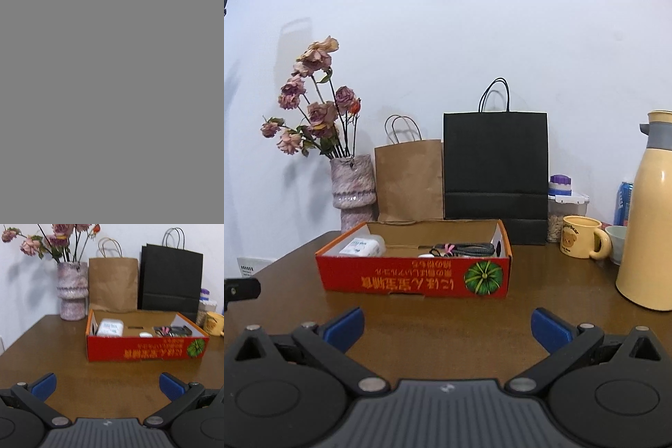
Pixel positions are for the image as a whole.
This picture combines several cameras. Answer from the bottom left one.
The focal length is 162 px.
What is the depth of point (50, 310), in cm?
78.5
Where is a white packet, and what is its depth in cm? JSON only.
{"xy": [110, 328], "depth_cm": 43.0}
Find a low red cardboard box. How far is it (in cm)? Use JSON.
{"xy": [143, 348], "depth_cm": 39.0}
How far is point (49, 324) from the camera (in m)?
0.633
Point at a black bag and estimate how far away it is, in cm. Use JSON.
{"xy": [170, 280], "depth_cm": 59.8}
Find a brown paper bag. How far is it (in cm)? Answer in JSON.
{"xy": [113, 284], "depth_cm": 66.1}
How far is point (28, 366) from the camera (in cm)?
36.6
